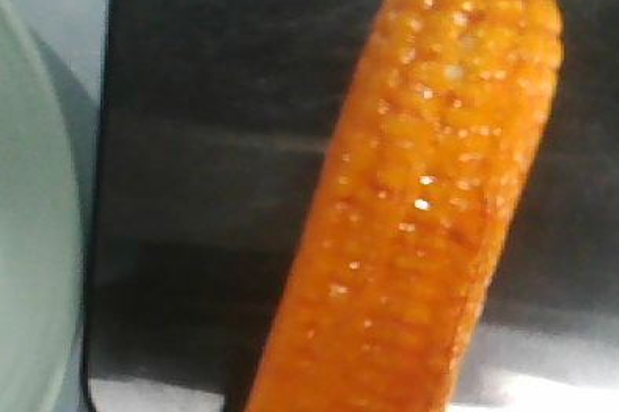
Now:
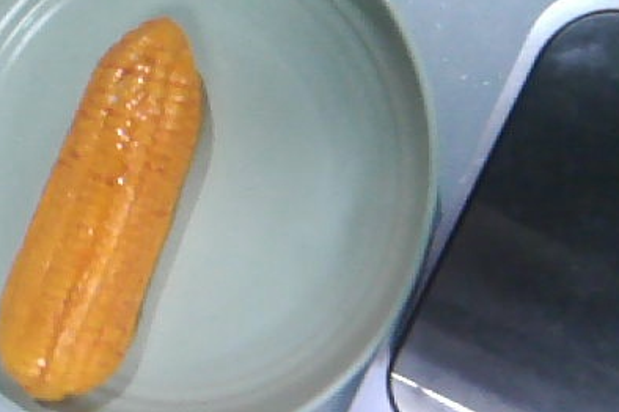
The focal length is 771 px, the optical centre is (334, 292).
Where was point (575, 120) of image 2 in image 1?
out of view
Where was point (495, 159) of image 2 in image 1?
[115, 68]
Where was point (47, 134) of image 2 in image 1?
out of view
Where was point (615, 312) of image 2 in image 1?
hidden
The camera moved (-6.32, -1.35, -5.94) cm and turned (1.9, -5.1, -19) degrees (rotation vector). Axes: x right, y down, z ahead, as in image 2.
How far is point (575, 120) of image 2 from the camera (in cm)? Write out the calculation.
In image 1: out of view, so can't triangulate
Depth by eye ≈ 22.7 cm
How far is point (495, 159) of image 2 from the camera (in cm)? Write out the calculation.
In image 1: (115, 68)
Lens distortion: small
Without the rotation = (115, 68) rotated by (-1.9, 5.1, 19) degrees = (266, 52)
Disparity in x = 266 − 495 = -229 px
Pixels from centre = 266 − 334 = -68 px
Depth = (focal length × move right − pixels from centre × move ahead) ÷ disparity = (771 × (-6.32) − (-68) × (-5.94)) ÷ (-229) = (-4872.72 − 403.92) ÷ (-229) = -5276.64 ÷ (-229) = 23.0 cm
